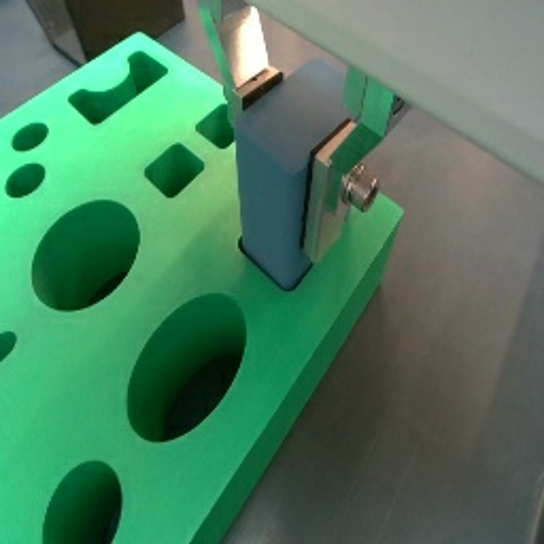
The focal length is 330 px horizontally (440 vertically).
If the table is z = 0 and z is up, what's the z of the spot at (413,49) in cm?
Its height is 14.2 centimeters.

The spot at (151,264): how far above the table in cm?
It's 4.9 centimeters up.

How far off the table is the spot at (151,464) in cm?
It's 4.9 centimeters up.

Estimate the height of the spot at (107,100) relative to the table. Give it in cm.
It's 4.3 centimeters up.

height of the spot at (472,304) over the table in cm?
Its height is 0.0 centimeters.

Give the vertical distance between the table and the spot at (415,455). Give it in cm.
Its height is 0.0 centimeters.

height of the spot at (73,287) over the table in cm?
Its height is 1.8 centimeters.

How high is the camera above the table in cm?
It's 17.4 centimeters up.

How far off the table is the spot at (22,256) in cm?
Its height is 4.9 centimeters.

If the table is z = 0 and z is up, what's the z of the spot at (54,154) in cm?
Its height is 4.9 centimeters.

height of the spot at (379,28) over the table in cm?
It's 14.2 centimeters up.

